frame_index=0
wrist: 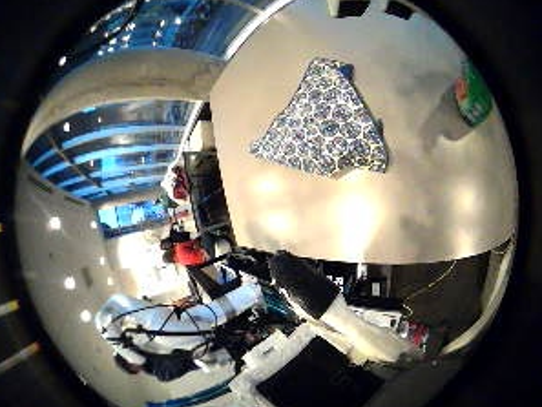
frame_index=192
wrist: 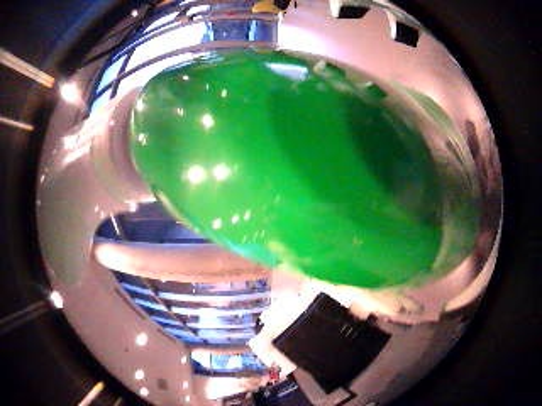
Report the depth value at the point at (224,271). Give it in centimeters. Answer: 152.0 centimeters
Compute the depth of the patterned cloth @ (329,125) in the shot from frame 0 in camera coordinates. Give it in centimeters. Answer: 24.0 centimeters
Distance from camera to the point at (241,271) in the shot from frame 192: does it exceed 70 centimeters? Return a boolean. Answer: true
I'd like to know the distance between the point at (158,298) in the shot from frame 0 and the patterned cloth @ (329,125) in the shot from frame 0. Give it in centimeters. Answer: 701.7 centimeters
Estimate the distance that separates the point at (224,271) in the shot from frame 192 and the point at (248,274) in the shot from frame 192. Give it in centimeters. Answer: 32.5 centimeters
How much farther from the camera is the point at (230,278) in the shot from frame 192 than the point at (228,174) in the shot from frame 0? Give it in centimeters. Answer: 89.6 centimeters
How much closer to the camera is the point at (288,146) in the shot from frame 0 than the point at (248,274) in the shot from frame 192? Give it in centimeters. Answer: 125.0 centimeters
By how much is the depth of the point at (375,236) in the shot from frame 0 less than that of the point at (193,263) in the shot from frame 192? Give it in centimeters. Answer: 119.5 centimeters
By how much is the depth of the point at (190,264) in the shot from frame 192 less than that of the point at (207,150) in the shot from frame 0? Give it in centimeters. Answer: 50.3 centimeters
